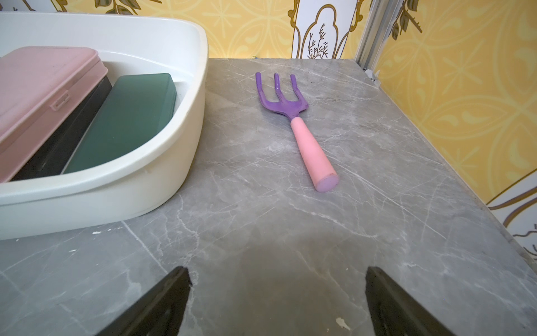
- Relative to the hand, does the green case at 135,112 fall on the left or right?
- left
- Tell me the sideways distance I'd have to cover to line up with the pink case at 49,77.
- left by 23.5 cm
- Check the distance from my fingertips to the pink handle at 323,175.
- 11.7 cm
